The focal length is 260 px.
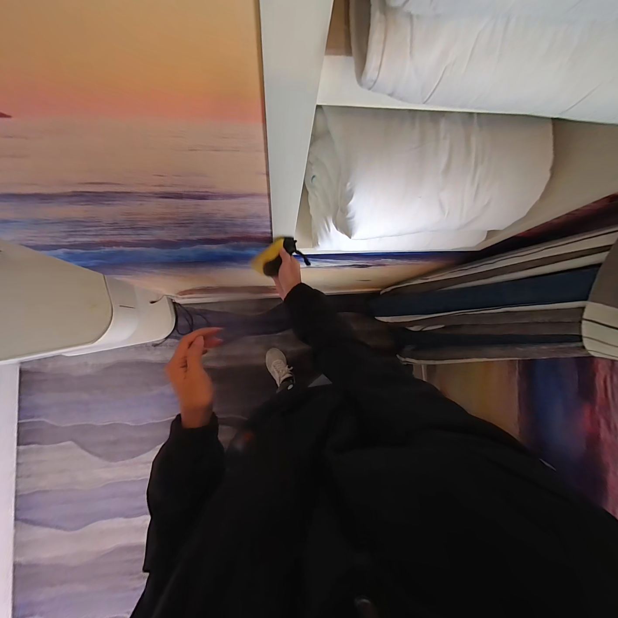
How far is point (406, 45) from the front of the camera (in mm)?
179

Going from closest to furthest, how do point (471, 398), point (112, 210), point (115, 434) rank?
point (112, 210)
point (471, 398)
point (115, 434)

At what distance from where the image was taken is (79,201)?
15.43 inches

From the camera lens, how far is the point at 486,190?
0.502 m

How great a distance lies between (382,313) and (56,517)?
180.3 cm

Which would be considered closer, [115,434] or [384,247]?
[384,247]

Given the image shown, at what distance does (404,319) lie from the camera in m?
1.208

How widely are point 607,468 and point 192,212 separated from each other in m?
1.084

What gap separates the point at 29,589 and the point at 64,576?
4.36 inches

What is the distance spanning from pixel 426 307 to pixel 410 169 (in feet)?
2.451

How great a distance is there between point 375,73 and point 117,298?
100.2 cm

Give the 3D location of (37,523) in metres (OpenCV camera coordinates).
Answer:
(-1.216, 0.960, 1.160)

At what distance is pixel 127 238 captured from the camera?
541 millimetres

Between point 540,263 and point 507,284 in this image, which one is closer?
point 540,263

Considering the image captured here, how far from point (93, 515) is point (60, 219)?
151.2 cm

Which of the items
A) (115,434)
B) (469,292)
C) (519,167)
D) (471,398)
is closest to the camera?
(519,167)

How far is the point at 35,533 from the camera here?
1.152 metres

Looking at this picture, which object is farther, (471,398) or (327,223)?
(471,398)

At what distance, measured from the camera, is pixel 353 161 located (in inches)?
17.44

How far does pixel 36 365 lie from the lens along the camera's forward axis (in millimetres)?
1188

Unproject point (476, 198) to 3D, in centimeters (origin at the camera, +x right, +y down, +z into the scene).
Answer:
(32.9, -21.7, 51.0)

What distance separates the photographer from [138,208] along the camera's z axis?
42.9 centimetres

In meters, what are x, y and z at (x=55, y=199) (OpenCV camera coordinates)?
(-0.372, -0.161, 0.381)
